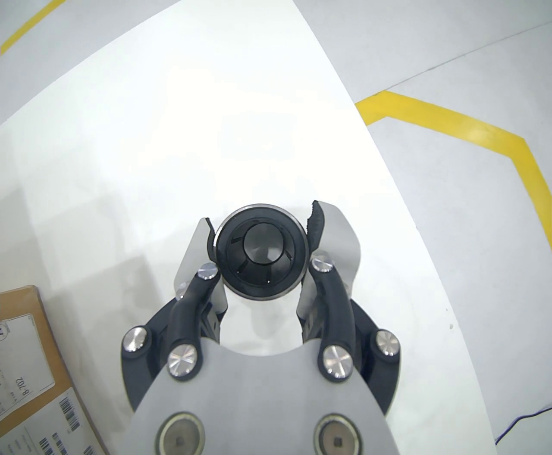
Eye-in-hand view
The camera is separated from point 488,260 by 65.9 centimetres.
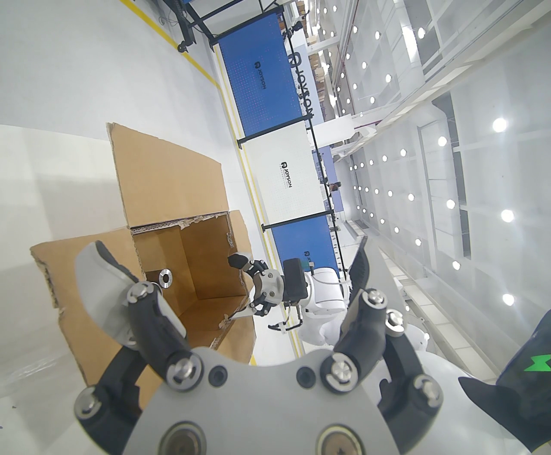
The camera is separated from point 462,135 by 392.6 centimetres.
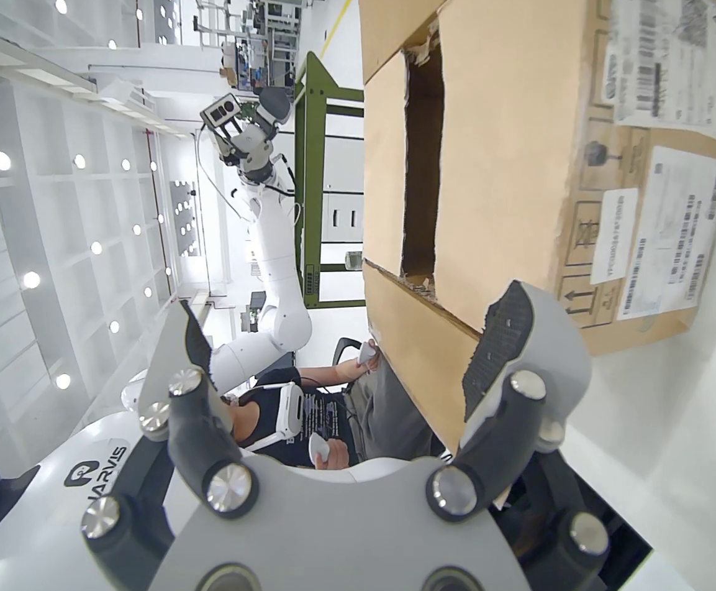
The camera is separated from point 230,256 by 662.3 centimetres.
